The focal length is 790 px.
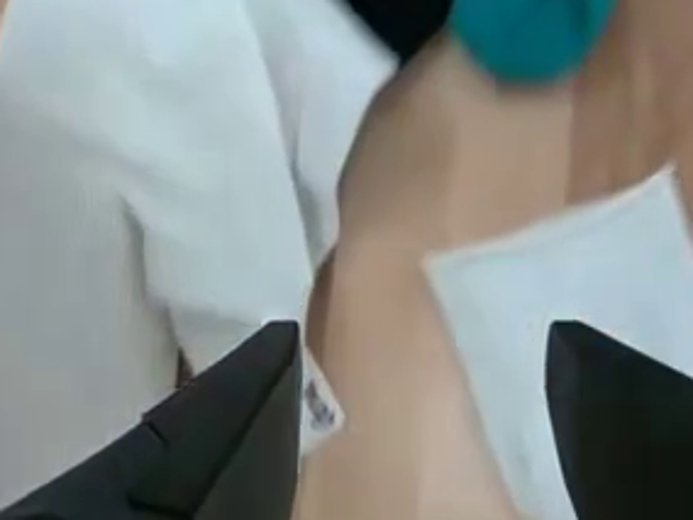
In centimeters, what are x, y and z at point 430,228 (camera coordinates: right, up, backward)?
(3.1, 1.2, -29.6)

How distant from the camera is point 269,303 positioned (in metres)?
0.282

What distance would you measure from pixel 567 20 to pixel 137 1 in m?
0.160

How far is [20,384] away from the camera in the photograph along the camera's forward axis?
0.242 metres

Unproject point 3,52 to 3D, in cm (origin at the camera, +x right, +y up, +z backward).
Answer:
(-13.4, 8.1, -30.5)

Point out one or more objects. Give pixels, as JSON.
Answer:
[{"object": "white cloth", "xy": [584, 308]}]

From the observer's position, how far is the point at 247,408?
0.255 feet

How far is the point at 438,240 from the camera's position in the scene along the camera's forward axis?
0.293m

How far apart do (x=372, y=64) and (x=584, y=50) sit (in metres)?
0.075

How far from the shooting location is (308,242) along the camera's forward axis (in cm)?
30.1

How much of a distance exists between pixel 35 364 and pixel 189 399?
188mm

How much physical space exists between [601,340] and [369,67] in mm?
195

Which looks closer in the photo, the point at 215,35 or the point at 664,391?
the point at 664,391

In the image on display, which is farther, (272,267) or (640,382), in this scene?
(272,267)

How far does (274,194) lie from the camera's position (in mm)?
291

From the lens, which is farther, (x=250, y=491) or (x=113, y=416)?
(x=113, y=416)

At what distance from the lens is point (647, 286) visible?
255mm

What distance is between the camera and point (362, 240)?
1.006 ft
